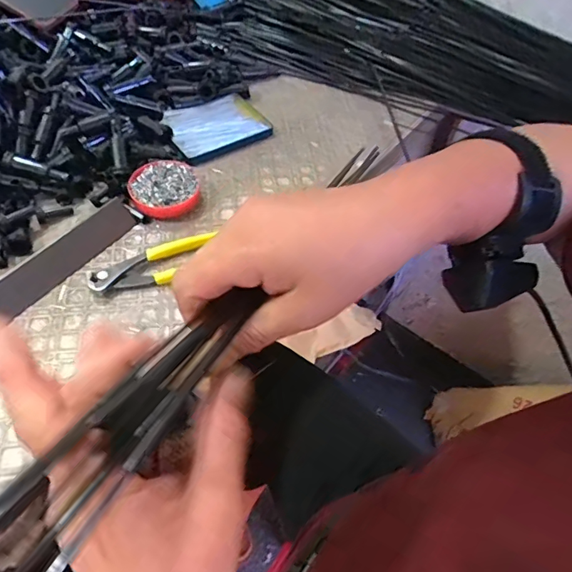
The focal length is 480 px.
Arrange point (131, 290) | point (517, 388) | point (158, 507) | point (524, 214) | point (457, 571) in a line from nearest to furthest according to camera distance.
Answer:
point (158, 507)
point (457, 571)
point (524, 214)
point (131, 290)
point (517, 388)

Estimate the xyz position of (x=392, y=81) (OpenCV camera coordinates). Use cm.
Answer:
(16.0, -31.0, 73.0)

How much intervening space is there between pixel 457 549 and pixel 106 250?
418mm

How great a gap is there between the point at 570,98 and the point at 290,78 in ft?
1.391

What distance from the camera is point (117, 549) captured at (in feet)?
0.560

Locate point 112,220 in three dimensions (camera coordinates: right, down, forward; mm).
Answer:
(-191, -72, 533)

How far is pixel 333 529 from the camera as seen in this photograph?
1.278 feet

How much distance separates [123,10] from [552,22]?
75.8 centimetres

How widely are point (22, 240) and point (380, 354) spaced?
3.443ft

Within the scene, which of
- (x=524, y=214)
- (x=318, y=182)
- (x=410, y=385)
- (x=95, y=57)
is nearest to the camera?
(x=524, y=214)

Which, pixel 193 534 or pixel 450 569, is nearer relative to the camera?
pixel 193 534

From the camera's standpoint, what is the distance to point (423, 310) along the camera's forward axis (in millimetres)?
1300

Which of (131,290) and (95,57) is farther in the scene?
(95,57)

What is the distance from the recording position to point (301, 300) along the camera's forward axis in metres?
0.229

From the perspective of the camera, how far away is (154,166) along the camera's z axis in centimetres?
56.1

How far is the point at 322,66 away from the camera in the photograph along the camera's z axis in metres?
0.744

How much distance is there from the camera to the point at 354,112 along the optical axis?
699mm

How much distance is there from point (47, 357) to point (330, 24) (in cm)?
67.0

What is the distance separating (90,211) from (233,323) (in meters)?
0.373

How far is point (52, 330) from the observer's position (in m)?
0.446

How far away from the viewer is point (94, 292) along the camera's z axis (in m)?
0.470

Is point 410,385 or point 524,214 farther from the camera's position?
point 410,385

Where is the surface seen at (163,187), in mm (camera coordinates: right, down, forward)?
(-140, -112, 548)
